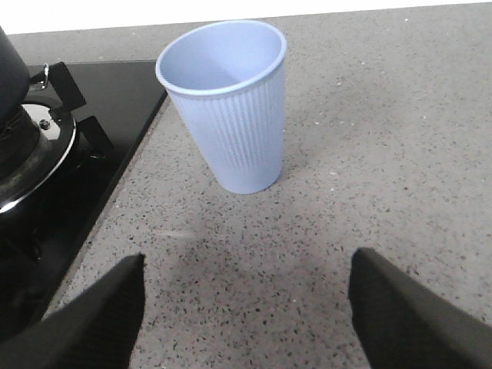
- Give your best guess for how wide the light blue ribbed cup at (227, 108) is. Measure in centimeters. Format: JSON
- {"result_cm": 7.1}
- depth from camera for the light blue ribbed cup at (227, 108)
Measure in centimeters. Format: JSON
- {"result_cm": 21.6}
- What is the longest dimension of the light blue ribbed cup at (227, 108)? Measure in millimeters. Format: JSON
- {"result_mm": 113}
